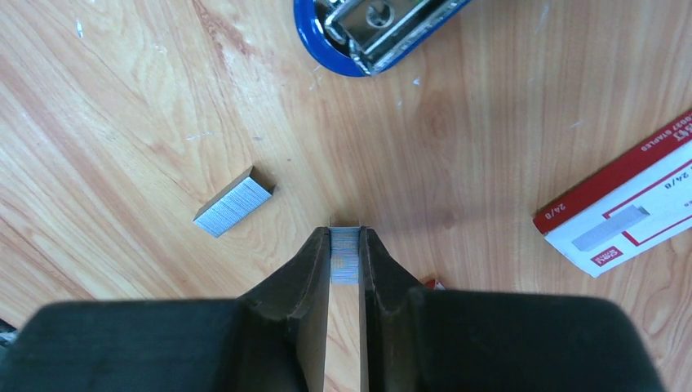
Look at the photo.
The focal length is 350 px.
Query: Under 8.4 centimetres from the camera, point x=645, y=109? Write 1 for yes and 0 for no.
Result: 0
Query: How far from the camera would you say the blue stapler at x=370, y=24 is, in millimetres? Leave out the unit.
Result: 75
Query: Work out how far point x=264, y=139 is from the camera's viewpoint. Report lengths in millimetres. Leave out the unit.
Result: 129
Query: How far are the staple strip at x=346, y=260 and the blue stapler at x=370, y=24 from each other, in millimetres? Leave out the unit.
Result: 100
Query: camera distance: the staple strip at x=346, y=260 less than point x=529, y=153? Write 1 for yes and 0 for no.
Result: 0
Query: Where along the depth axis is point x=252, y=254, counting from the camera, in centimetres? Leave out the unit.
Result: 16.6
